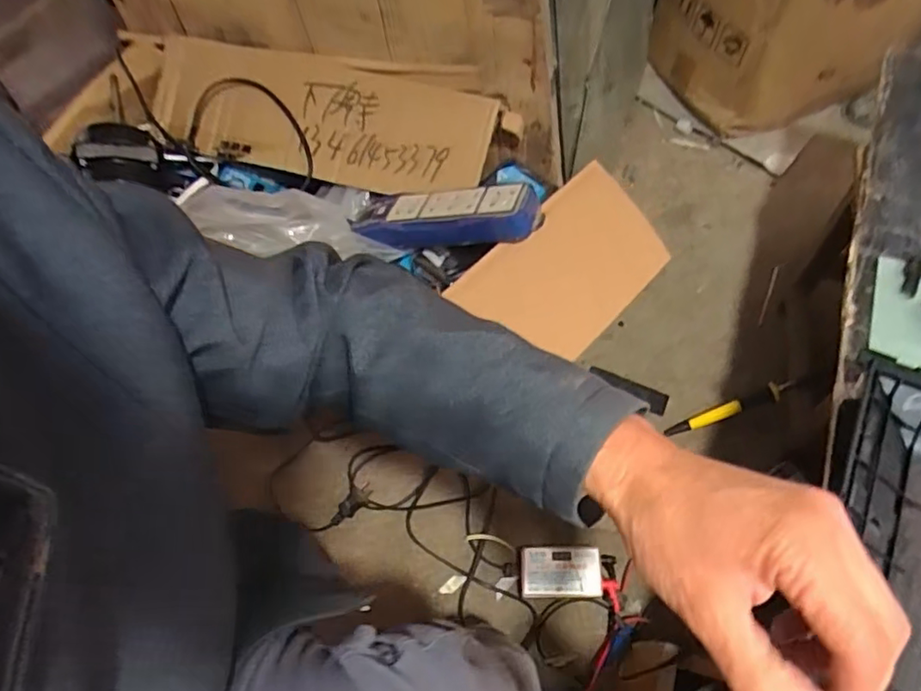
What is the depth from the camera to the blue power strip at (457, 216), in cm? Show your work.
Edges: (351, 225), (540, 211)
Real size across the view ≈ 19.3 cm
Size in pixels = √((540 − 351)² + (225 − 211)²) = 190 px
Focal length ≈ 610 px
Depth = focal length × real size ÷ size in pixels = 610 × 19.3 ÷ 190 = 62.0 cm
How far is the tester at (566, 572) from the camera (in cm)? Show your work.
Edges: (520, 572), (602, 572)
Real size across the view ≈ 9.8 cm
Size in pixels = 602 − 520 = 82 px
Depth = focal length × real size ÷ size in pixels = 610 × 9.8 ÷ 82 = 72.9 cm
